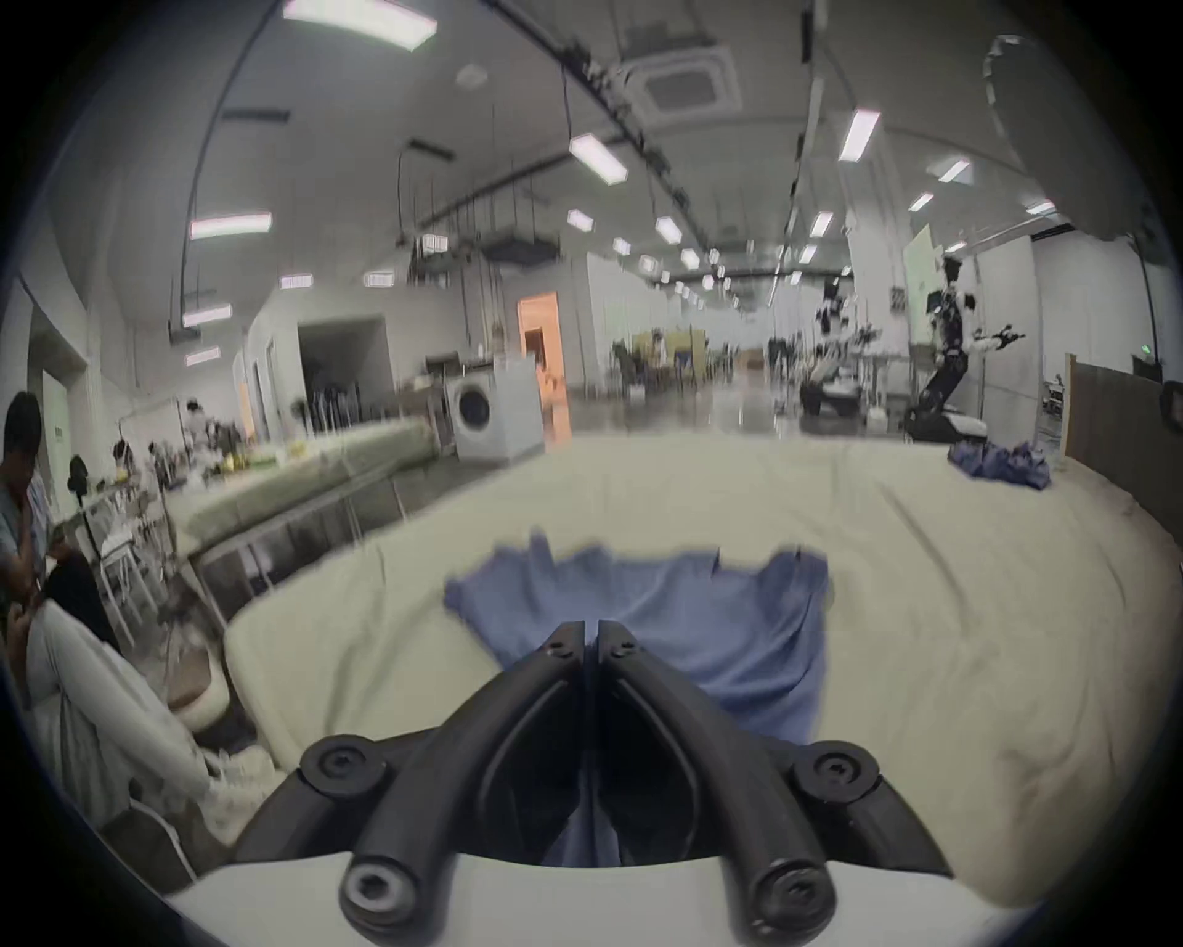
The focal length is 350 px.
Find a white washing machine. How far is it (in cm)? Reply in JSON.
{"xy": [495, 405], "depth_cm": 263.8}
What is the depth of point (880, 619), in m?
0.25
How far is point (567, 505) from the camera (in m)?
0.65
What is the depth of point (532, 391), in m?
2.95
